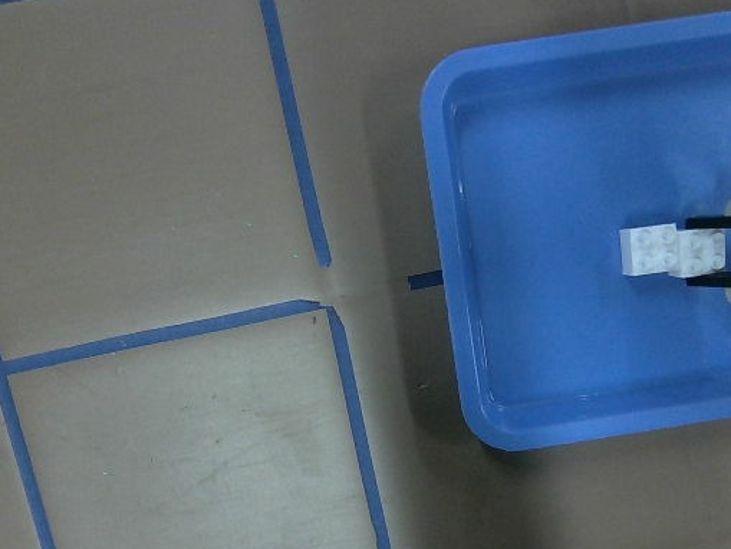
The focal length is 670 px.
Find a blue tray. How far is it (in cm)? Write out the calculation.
Pixel: (570, 138)
Endpoints: (630, 26), (686, 423)
Size in the image = sqrt((686 - 630)^2 + (423 - 26)^2) = 401 px
True size ≈ 26.6 cm
Depth = focal length * true size / size in the image = 670 * 26.6 / 401 = 44.4 cm
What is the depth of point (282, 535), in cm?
49.2
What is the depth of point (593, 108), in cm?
46.1
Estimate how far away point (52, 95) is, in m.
0.447
